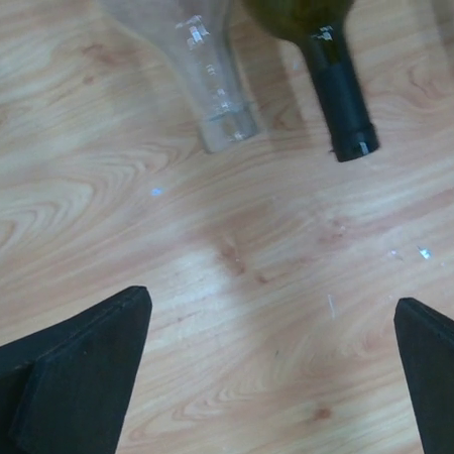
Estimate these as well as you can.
(1) What is the forward (approach-axis) distance from the jaw tips to the bottle at pixel (x=305, y=22)? I need it in inches. Return JSON.
Solution: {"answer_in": 6.8}
(2) Could you work out how far sideways the hand needs to shift to line up with the bottle at pixel (x=305, y=22)? I need it in inches. Return JSON. Use signs: + is left.
Solution: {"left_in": -0.6}
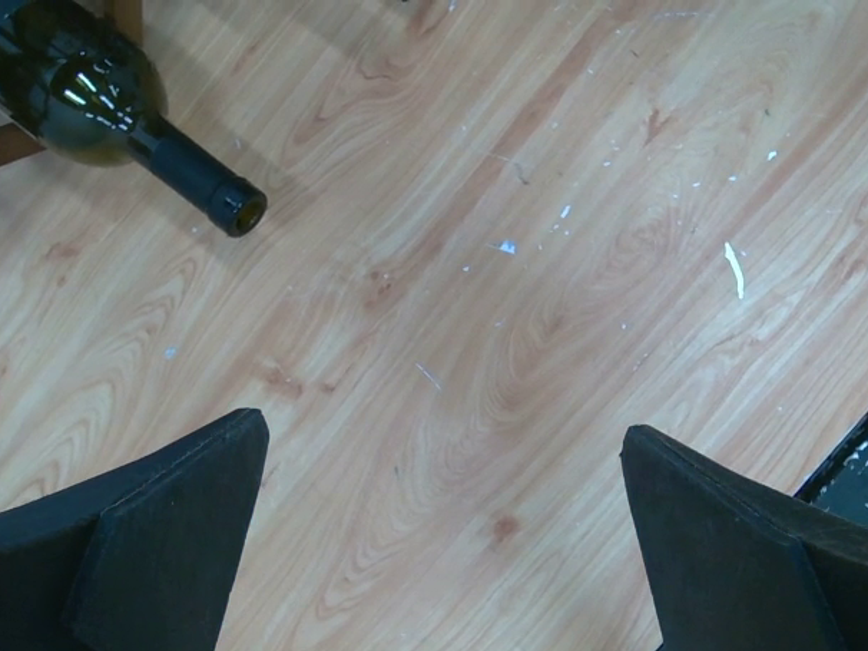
(3) What is the forward (approach-axis) distance from the jaw tips to the bottle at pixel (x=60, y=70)? I need it in inches. Return JSON.
Solution: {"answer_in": 8.8}
(4) Could you work out how far sideways the hand needs to shift to line up with the bottle? I need it in inches. Return JSON. Positive means left.
Solution: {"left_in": 7.9}
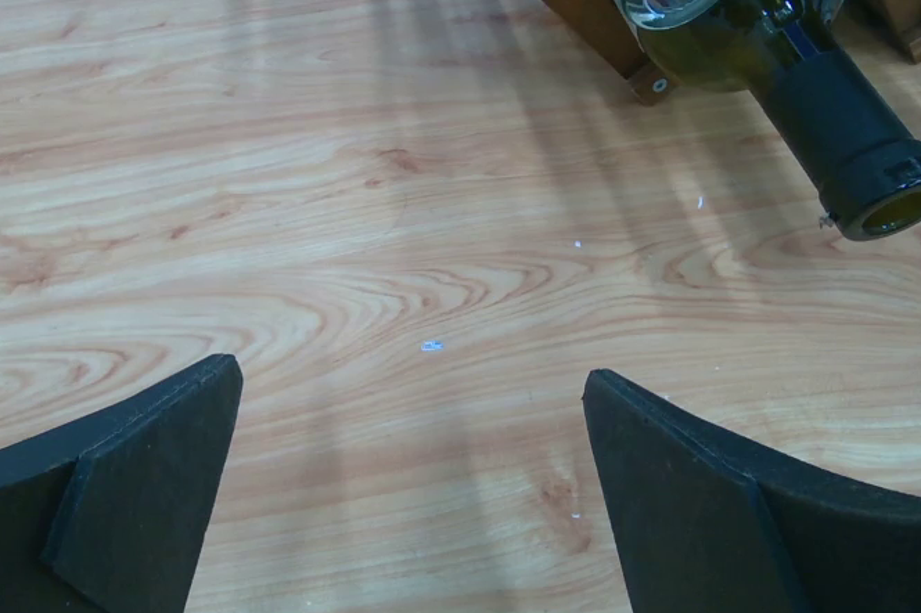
(5) What is the forward (approach-axis) distance from the jaw tips to the bottle at pixel (x=729, y=20)? I need it in inches. Return JSON.
Solution: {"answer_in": 5.2}
(6) Could you work out how far sideways the hand needs to shift to line up with the bottle at pixel (x=729, y=20)? I need it in inches. Return JSON. Use signs: + is left.
Solution: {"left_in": -4.3}
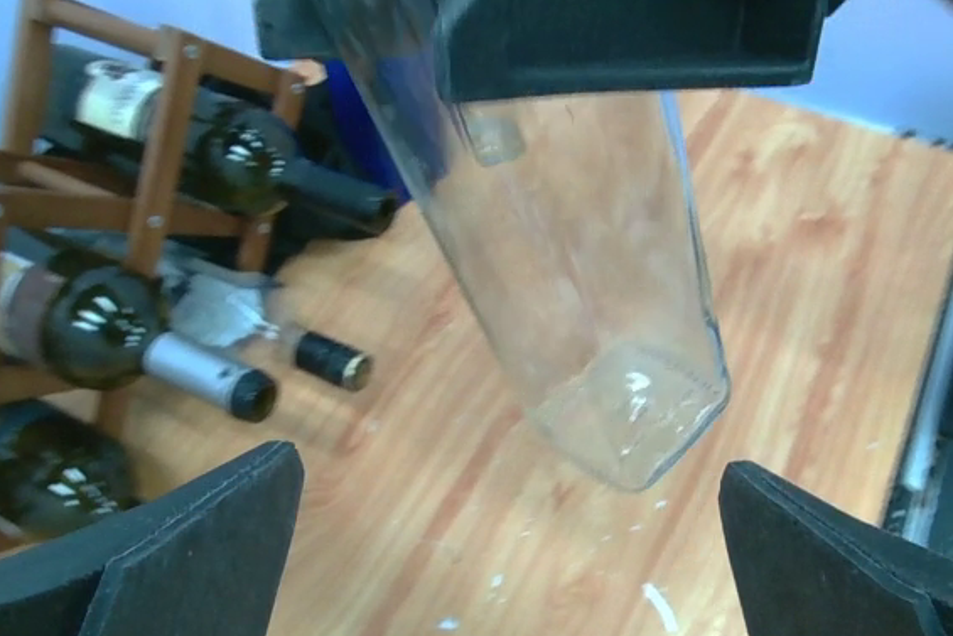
(7) What is the forward (approach-axis) distance from the jaw tips to the dark bottle at pixel (x=247, y=172)? I need it in inches. Return JSON.
Solution: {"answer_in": 12.4}
(8) Could you work out how far sideways the hand needs to shift to line up with the dark bottle at pixel (x=247, y=172)? I need it in inches. Return JSON. Use signs: + is left.
Solution: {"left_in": 6.9}
